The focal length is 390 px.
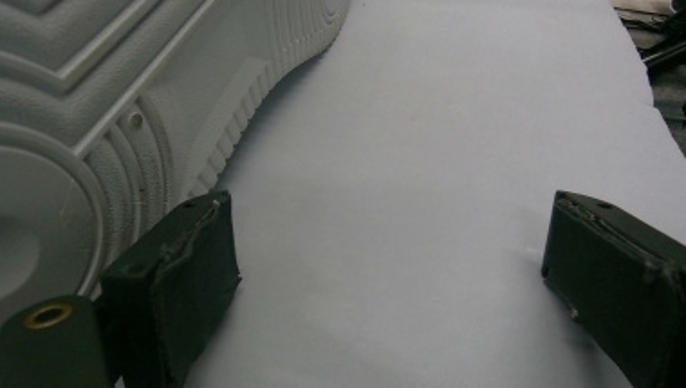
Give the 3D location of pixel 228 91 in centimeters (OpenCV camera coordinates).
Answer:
(-3.3, -3.0, 11.3)

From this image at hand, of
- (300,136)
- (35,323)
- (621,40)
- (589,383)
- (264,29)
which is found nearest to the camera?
(35,323)

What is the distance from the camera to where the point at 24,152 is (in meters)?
0.063

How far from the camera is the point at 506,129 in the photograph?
0.144 metres

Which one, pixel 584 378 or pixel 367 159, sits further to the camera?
pixel 367 159

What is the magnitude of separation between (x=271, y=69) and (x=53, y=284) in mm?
88

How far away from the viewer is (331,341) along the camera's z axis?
0.313ft

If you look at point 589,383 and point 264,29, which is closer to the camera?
point 589,383

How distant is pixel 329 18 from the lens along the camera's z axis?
0.176 meters

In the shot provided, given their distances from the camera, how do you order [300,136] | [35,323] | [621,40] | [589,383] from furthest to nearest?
1. [621,40]
2. [300,136]
3. [589,383]
4. [35,323]

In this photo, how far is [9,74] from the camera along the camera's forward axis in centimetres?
5.9

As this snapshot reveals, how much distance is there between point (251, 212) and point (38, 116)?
0.212 ft

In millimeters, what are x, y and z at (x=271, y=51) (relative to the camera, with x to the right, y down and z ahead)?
(-24, -48, 132)

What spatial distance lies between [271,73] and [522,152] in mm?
91

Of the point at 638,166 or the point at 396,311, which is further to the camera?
the point at 638,166

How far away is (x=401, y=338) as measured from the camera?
96mm

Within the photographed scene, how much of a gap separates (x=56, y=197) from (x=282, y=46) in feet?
0.298

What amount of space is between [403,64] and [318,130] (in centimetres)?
5.7

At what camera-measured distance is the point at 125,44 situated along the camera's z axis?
76 millimetres

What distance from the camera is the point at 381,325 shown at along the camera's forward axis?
0.098m

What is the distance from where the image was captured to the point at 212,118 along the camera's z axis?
0.355 ft

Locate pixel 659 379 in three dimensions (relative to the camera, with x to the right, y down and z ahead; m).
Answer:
(0.051, 0.030, 0.062)

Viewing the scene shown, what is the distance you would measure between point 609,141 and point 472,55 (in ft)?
0.231
